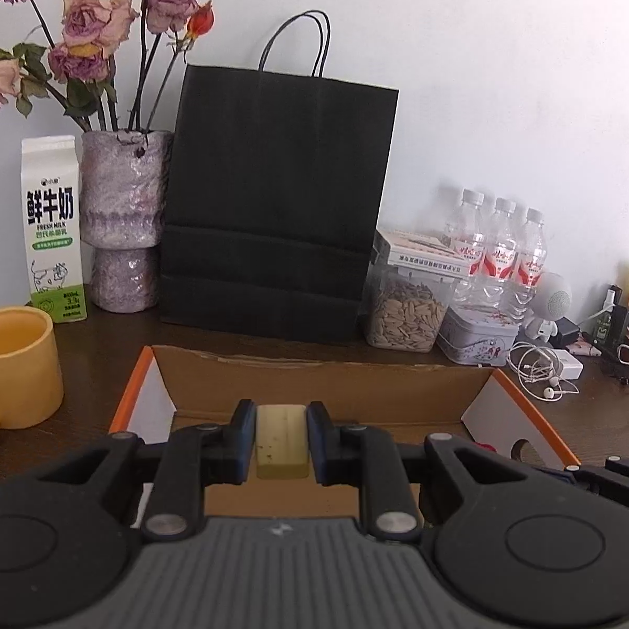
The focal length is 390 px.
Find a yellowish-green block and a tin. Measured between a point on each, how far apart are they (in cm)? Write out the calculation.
Yellowish-green block: at (281, 441), depth ≈ 11.8 cm
Tin: at (479, 336), depth ≈ 48.2 cm
Gap across the image ≈ 26.7 cm
Depth gap = 48.2 - 11.8 = 36.4 cm
Total distance = sqrt(gap across the image^2 + depth gap^2) = sqrt(26.7^2 + 36.4^2) = 45.1 cm
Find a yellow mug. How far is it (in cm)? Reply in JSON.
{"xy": [7, 373], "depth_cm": 25.1}
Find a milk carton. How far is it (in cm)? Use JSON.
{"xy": [53, 231], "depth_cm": 39.9}
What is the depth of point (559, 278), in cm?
53.8
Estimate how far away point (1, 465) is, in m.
0.236
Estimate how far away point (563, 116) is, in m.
0.470
